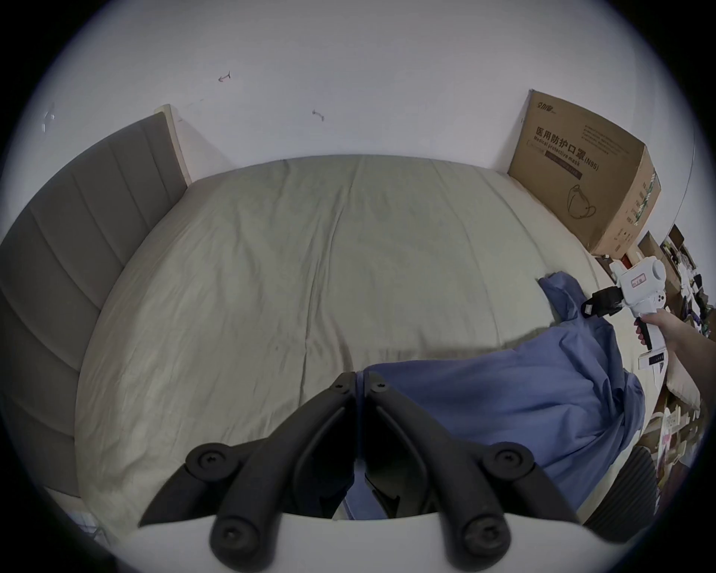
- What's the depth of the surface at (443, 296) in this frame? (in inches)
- 11.8 inches.
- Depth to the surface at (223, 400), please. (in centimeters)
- 19.4 centimeters.
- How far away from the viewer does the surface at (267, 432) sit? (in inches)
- 7.0 inches.
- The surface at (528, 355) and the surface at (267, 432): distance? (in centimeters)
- 34.4 centimeters.
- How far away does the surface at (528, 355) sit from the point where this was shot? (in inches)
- 8.9 inches.
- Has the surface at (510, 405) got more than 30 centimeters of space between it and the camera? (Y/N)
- N.
